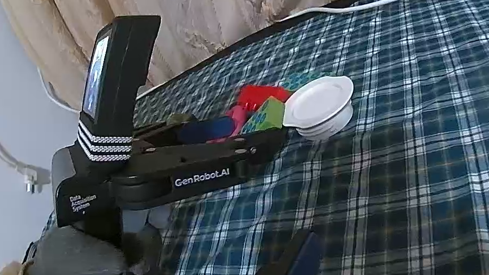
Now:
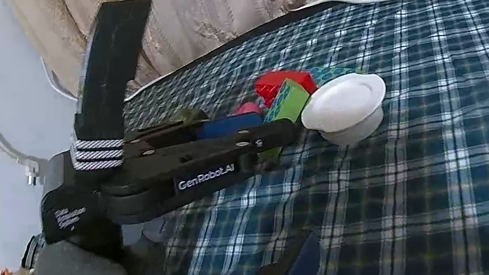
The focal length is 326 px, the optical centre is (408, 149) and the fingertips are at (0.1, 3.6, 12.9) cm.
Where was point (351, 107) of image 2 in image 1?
[324, 105]
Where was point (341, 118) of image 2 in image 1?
[314, 115]
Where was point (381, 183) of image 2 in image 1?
[347, 170]
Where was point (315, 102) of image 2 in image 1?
[292, 103]
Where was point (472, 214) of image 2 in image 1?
[426, 193]
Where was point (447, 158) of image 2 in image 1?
[406, 147]
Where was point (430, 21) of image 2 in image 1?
[402, 27]
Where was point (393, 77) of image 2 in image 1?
[364, 79]
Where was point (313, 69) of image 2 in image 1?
[293, 74]
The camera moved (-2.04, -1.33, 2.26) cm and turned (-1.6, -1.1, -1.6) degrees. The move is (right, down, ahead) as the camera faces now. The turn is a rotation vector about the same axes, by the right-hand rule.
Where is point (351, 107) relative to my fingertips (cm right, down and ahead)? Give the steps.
In image 1: (324, 105)
Lens distortion: too large to triangulate
Estimated depth ~ 22.8 cm
Right of the camera = (x - centre x) * depth / focal length = (351 - 408) * 22.8 / 326 = -4.0 cm
Down from the camera = (y - centre y) * depth / focal length = (107 - 149) * 22.8 / 326 = -2.9 cm
Offset = (right, down, depth) - fingertips = (-4.0, -2.9, 22.8) - (0.1, 3.6, 12.9) = (-4.1, -6.5, 9.9) cm
Would closing now pinch that exact spot? no
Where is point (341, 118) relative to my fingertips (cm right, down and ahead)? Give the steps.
In image 1: (314, 115)
Lens distortion: too large to triangulate
Estimated depth ~ 22.4 cm
Right of the camera = (x - centre x) * depth / focal length = (341 - 408) * 22.4 / 326 = -4.6 cm
Down from the camera = (y - centre y) * depth / focal length = (118 - 149) * 22.4 / 326 = -2.1 cm
Offset = (right, down, depth) - fingertips = (-4.6, -2.1, 22.4) - (0.1, 3.6, 12.9) = (-4.7, -5.7, 9.5) cm
Would closing now pinch that exact spot? no
